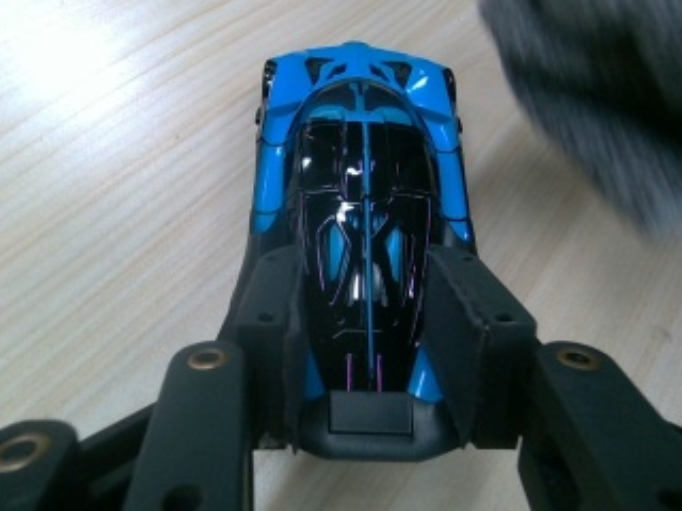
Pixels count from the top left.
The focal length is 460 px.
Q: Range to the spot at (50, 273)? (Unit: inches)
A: The camera sees the spot at (50, 273) at a depth of 5.4 inches.
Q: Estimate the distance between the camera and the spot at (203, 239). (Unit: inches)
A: Along the camera's viewing axis, the spot at (203, 239) is 5.8 inches out.
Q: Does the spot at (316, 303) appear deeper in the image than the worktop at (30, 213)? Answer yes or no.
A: no
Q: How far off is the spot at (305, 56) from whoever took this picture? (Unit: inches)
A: The spot at (305, 56) sits 6.3 inches from the camera.
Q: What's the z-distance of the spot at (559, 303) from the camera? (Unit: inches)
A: Looking through the camera, the spot at (559, 303) is about 5.8 inches away.
